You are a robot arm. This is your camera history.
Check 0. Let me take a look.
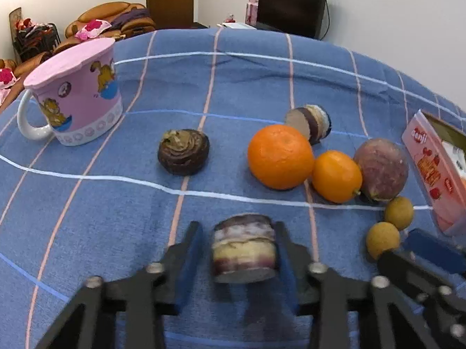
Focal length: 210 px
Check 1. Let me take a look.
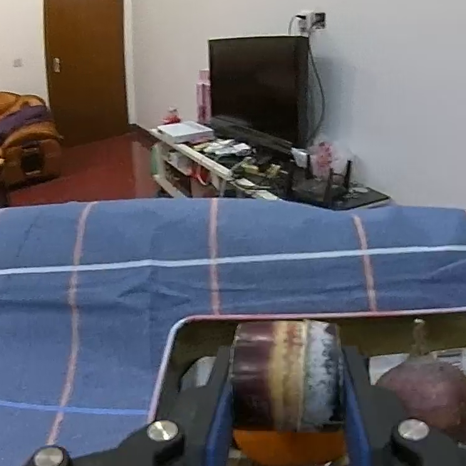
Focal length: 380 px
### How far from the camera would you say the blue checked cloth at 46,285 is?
About 209 mm.

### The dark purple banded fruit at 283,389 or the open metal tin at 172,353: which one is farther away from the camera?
The open metal tin.

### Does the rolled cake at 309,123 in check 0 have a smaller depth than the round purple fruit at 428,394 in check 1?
No.

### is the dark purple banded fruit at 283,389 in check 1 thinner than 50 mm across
Yes.

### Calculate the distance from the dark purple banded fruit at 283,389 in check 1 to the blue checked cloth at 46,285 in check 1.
About 189 mm.

